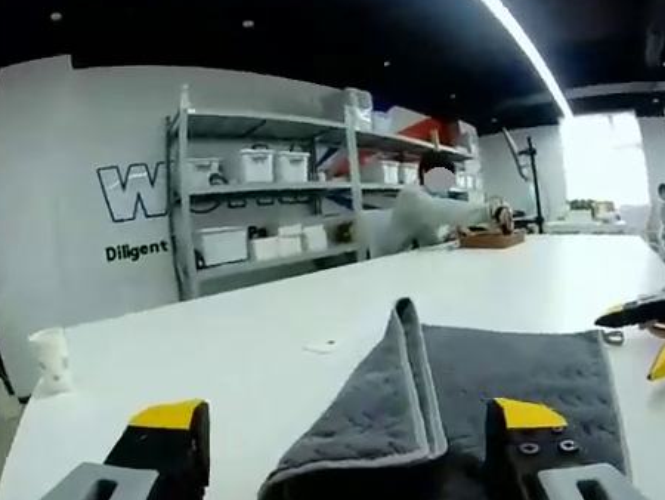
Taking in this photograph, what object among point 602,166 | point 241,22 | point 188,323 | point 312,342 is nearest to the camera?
point 312,342

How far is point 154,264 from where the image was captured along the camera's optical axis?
225.3 centimetres

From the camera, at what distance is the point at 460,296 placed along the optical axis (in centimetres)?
63.4

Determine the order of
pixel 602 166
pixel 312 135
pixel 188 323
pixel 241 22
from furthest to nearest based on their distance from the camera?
pixel 602 166
pixel 312 135
pixel 241 22
pixel 188 323

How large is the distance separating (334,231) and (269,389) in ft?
9.939

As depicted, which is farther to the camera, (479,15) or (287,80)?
(287,80)

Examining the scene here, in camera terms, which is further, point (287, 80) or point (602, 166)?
point (602, 166)

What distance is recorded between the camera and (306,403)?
29.9 centimetres

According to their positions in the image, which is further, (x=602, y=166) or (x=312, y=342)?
(x=602, y=166)

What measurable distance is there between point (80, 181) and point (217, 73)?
1623mm

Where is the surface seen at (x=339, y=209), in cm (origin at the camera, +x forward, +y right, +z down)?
(347.8, 7.3, -45.4)

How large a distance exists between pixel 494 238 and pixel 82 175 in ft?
9.173

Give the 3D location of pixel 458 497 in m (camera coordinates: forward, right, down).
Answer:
(0.135, 0.077, 0.151)

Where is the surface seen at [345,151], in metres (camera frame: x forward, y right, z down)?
(3.448, 0.137, -1.120)

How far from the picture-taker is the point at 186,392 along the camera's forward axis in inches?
12.91

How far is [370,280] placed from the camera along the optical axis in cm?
92.4

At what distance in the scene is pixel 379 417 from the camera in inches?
8.45

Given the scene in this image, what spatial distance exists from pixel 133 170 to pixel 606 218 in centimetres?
498.8

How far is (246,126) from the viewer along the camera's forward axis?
2.417m

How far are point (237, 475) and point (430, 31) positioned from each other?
350.4 centimetres

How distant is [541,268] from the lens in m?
0.792

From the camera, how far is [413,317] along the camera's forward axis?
41.1 cm

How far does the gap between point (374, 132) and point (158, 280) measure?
8.085ft
